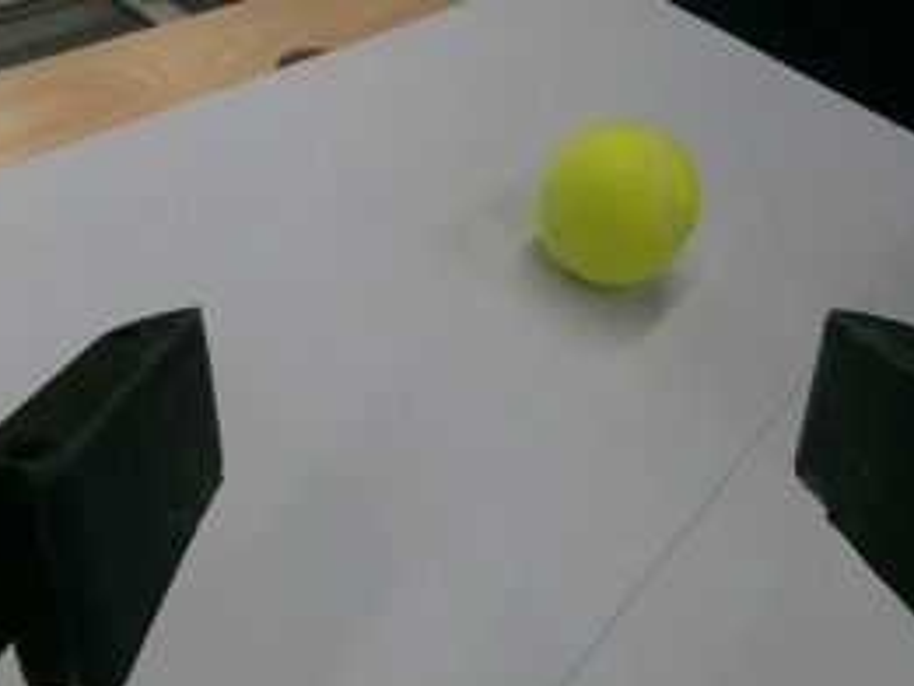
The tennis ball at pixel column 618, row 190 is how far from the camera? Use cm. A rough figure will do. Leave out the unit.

29

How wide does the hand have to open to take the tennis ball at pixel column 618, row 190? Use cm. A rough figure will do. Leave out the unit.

6

